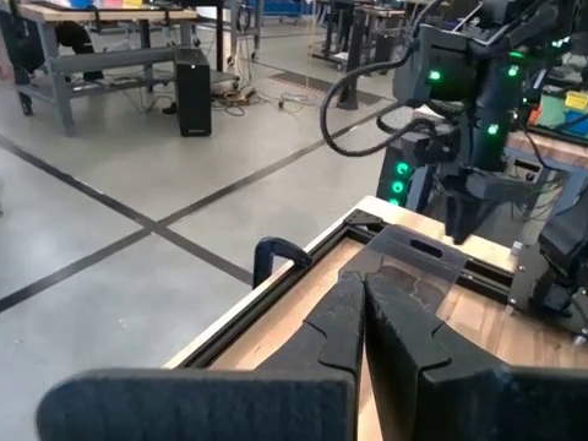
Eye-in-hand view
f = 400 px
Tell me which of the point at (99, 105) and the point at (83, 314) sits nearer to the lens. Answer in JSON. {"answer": "point at (83, 314)"}
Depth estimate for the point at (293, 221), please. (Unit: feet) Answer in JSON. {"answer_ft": 8}
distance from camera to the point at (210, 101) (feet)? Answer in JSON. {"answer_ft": 11}
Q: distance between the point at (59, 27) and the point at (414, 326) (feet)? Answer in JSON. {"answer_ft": 12}
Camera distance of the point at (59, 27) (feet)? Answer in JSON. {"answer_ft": 10}
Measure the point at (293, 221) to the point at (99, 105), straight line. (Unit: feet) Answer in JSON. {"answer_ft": 8}
